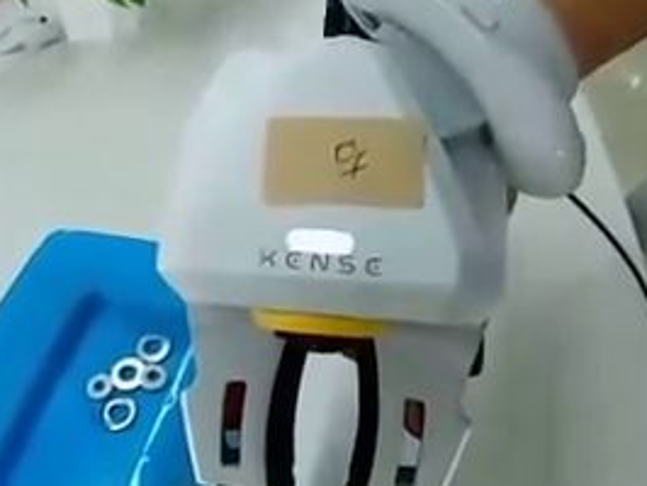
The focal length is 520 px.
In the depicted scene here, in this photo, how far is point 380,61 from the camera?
0.086 m

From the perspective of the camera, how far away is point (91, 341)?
0.272m

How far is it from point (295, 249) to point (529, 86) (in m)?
0.047

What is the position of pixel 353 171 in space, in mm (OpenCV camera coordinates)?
(5, -11, 80)

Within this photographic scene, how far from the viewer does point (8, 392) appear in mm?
229

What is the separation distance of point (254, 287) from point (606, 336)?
27.6cm

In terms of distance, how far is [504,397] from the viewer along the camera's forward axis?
25.1 centimetres

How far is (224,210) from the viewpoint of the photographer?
8.2cm

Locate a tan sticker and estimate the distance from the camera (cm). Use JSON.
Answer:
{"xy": [346, 164], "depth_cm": 8.0}

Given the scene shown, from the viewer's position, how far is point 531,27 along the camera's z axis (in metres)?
0.076

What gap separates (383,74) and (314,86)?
0.038 ft

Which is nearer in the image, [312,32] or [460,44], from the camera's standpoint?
[460,44]

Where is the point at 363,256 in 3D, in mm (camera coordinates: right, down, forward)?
(6, 2, 78)

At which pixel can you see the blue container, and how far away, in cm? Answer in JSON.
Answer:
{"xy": [1, 448], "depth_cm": 21.6}

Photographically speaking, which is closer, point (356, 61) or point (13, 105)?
point (356, 61)

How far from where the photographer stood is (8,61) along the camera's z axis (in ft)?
2.074

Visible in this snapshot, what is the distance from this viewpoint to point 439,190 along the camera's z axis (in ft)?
0.261

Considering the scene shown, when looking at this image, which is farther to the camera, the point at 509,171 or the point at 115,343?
the point at 115,343

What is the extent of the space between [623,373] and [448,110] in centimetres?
25.4
